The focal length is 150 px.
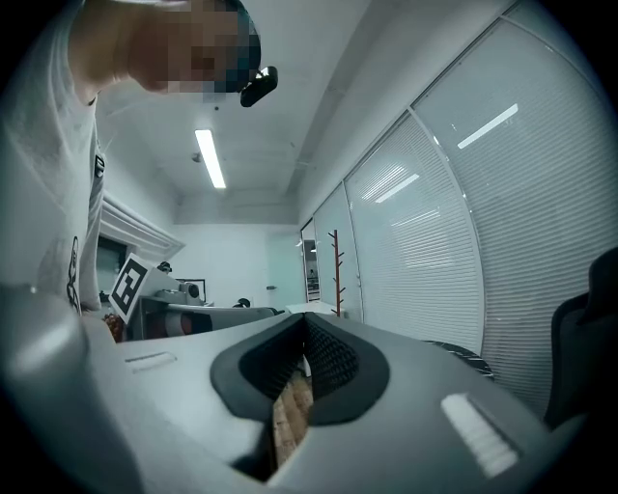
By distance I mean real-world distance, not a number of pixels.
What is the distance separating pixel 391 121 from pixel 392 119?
23mm

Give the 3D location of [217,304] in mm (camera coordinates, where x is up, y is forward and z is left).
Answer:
(-1429, 2957, 2103)

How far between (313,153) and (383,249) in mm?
2561

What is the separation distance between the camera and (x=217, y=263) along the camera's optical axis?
124.85 inches

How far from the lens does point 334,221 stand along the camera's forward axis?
2.166 metres

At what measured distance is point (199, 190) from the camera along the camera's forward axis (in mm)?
3166

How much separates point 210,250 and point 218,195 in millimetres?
1528

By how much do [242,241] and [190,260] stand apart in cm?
139.4

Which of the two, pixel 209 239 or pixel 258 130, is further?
pixel 209 239

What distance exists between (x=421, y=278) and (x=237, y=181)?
13.031 feet

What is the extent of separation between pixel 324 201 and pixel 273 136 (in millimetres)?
1504

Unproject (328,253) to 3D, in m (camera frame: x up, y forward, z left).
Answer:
(-0.159, 2.354, -0.345)

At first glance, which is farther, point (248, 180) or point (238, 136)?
point (248, 180)

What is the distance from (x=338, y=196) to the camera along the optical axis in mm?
2058

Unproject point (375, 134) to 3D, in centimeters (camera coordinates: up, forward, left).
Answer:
(117.7, 127.5, -72.8)

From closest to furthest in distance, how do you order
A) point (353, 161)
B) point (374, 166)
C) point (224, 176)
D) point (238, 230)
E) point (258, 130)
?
point (374, 166), point (353, 161), point (258, 130), point (224, 176), point (238, 230)

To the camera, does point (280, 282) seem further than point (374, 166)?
Yes

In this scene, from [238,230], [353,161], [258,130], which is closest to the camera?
[353,161]

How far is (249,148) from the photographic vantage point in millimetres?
2392

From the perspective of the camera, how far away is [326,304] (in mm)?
2318

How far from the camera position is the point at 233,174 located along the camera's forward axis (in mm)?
3004

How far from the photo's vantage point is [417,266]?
0.956 m

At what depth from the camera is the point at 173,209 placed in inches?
115.15
